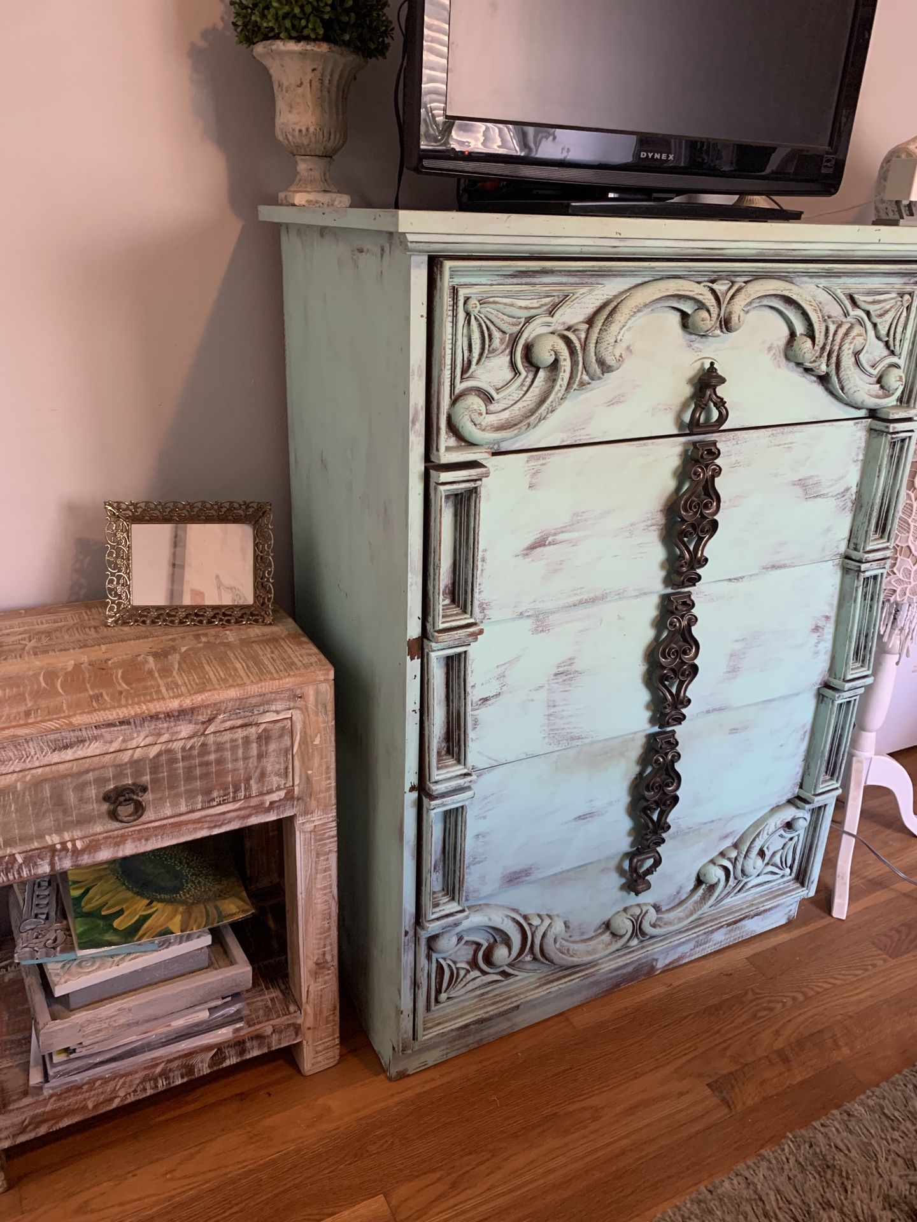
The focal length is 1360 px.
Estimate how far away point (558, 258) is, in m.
1.633
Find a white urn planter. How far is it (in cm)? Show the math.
Location: (311, 112)
Edge pixels: (305, 43), (318, 207)
Size in the image = √((318 - 305)² + (207 - 43)²) = 165 px
Real size ≈ 21.6 cm
Distance = focal length · real size / size in the image = 1360 · 21.6 / 165 = 178.0 cm
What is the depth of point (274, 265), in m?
1.965
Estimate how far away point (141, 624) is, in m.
1.865
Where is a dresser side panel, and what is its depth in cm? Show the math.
Location: (362, 573)
Edge pixels: (344, 231), (386, 1062)
Size in the image = √((386 - 344)² + (1062 - 231)²) = 832 px
Real size ≈ 111.6 cm
Distance = focal length · real size / size in the image = 1360 · 111.6 / 832 = 182.4 cm
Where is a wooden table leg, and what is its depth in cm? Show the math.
Location: (313, 887)
Edge pixels: (313, 1070), (317, 686)
Size in the image = √((317 - 313)² + (1070 - 686)²) = 384 px
Real size ≈ 53.2 cm
Distance = focal length · real size / size in the image = 1360 · 53.2 / 384 = 188.4 cm
